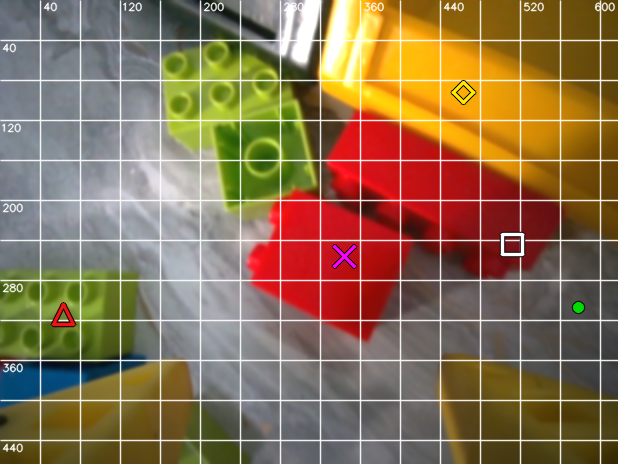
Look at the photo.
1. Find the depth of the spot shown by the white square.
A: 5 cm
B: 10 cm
B: 10 cm
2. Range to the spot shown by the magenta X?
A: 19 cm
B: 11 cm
B: 11 cm
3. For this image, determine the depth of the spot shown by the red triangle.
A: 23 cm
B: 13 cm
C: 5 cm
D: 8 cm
B: 13 cm
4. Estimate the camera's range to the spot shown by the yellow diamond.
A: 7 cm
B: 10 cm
B: 10 cm
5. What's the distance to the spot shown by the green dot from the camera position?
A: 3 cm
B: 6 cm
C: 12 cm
C: 12 cm
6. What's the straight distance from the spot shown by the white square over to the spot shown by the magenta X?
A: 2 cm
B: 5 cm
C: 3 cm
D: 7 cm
B: 5 cm
